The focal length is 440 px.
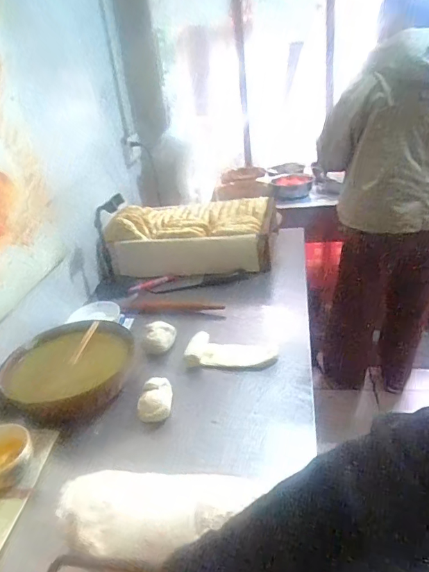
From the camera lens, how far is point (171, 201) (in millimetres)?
1924

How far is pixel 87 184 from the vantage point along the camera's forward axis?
1.785 metres

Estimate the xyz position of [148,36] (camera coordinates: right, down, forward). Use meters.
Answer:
(-0.245, -0.933, 1.643)

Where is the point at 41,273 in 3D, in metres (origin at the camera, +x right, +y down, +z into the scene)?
(-0.402, -0.030, 1.026)

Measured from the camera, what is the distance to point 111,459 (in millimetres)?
756

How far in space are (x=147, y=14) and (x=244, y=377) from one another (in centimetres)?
135.2

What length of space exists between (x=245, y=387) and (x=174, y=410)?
0.474 ft

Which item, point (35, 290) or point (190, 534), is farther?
point (35, 290)

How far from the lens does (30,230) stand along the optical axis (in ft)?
3.228

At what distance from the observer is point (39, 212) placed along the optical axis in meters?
1.025

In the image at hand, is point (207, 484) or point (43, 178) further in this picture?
point (43, 178)

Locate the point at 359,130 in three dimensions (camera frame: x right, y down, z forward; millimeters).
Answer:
(549, -589, 1668)

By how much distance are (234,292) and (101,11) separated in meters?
1.005

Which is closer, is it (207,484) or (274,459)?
(207,484)

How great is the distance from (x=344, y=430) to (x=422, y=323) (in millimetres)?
875

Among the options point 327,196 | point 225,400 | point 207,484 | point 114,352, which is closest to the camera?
point 207,484

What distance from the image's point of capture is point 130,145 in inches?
66.13

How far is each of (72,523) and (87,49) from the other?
1347mm

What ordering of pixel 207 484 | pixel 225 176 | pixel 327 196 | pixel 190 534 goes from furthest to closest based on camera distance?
pixel 225 176 → pixel 327 196 → pixel 207 484 → pixel 190 534

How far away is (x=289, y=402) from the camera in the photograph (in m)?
0.806

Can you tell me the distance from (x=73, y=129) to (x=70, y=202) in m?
0.540

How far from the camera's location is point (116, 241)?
133.1cm

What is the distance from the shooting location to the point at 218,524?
55.6cm
